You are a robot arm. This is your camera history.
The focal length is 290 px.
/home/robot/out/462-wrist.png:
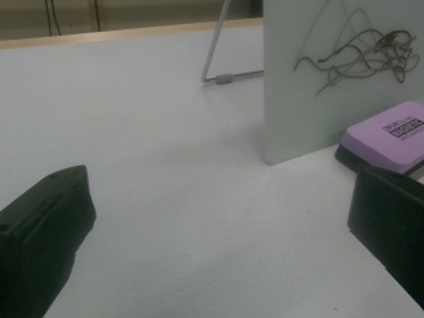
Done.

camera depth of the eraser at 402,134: 24.3 cm.
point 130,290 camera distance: 14.8 cm.
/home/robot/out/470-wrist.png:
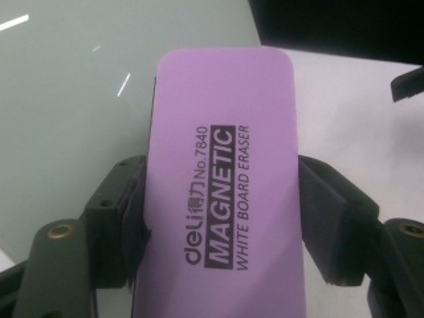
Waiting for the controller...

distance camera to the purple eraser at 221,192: 8.1 cm.
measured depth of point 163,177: 8.3 cm.
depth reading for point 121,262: 6.6 cm.
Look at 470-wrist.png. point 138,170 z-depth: 8.3 cm.
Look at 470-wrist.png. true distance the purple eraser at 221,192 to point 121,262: 3.2 cm.
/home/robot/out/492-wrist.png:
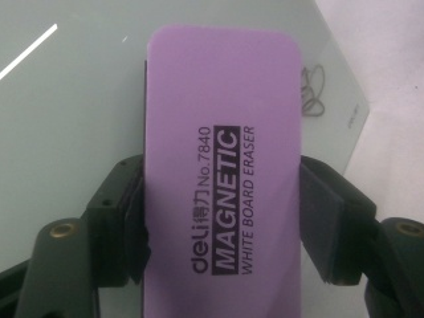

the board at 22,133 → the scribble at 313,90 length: 15.6 cm.
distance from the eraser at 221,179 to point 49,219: 5.7 cm.
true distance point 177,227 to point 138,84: 6.2 cm.
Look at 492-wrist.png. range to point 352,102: 20.9 cm.
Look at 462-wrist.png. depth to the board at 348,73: 25.0 cm.
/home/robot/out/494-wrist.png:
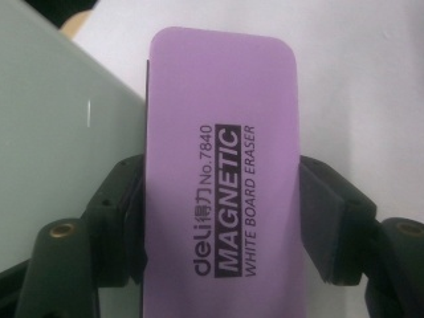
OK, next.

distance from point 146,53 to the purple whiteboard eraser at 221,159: 23.7 cm.
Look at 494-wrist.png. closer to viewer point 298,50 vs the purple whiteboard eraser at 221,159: The purple whiteboard eraser at 221,159.
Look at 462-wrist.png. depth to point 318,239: 19.0 cm.
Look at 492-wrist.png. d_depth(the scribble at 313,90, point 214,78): 9.6 cm.
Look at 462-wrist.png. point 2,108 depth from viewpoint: 25.1 cm.
